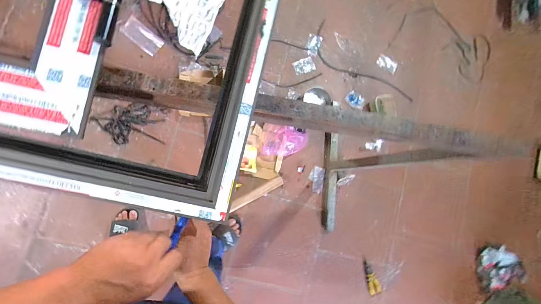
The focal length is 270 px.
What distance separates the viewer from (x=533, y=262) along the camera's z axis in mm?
1522

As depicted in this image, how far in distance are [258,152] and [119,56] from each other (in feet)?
2.529

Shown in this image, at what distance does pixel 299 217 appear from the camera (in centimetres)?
132.5

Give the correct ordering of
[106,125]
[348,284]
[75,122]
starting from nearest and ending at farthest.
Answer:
[75,122]
[106,125]
[348,284]

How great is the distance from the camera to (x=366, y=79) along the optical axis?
4.829 feet

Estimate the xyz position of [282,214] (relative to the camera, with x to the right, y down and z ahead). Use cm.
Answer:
(5.7, 30.6, 130.7)

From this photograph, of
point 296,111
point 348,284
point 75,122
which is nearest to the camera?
point 75,122

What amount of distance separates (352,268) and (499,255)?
0.809 meters

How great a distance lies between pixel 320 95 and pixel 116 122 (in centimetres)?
96.0

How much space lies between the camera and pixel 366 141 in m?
1.360

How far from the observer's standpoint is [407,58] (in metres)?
1.446

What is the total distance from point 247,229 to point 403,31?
4.289 feet

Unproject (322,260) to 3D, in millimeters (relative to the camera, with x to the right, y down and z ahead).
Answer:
(255, 539, 1337)

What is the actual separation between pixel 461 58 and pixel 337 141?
96.6 centimetres

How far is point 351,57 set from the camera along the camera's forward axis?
1425mm

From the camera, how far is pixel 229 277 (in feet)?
4.012

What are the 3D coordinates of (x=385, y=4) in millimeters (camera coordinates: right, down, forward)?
(632, -811, 1494)

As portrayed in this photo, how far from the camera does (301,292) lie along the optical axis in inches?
52.96

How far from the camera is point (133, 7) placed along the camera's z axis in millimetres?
1221

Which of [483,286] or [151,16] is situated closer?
[151,16]

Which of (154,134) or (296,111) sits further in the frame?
(154,134)

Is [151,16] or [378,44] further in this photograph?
[378,44]

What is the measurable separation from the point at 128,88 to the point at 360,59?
1282 mm
